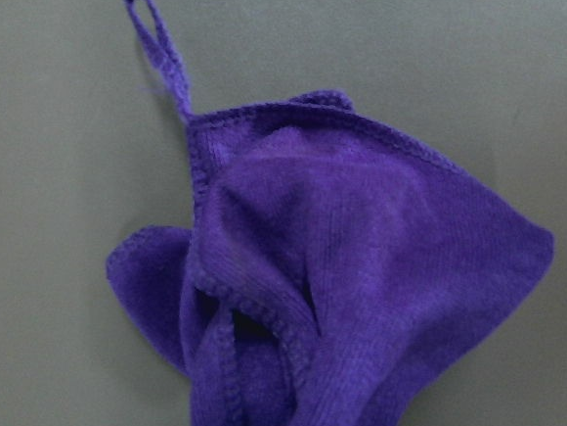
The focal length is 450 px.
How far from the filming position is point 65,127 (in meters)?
0.167

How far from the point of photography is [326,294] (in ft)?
0.429

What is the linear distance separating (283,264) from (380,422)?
0.181ft

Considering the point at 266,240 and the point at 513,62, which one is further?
the point at 513,62

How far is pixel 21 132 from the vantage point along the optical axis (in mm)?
167

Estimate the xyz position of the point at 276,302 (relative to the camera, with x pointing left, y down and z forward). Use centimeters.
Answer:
(0.2, 2.5, 12.9)

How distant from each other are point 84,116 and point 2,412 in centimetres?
11.6

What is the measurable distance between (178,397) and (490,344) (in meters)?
0.121

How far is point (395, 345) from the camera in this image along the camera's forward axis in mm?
128

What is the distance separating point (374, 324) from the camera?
0.414 feet

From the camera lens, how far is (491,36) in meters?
0.167

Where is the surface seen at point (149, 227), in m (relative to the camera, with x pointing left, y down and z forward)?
(0.048, 0.005, 0.161)

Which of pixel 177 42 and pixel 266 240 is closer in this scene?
pixel 266 240

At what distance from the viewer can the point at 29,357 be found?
171 millimetres

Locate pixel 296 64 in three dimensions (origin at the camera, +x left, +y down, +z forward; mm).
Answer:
(-5, -55, 167)

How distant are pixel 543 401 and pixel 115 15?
8.55 inches

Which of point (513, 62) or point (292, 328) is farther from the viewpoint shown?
point (513, 62)

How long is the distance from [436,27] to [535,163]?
2.47 inches

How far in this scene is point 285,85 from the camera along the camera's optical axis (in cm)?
16.7

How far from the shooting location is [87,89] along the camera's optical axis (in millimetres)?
166

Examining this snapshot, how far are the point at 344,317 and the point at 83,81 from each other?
0.411ft
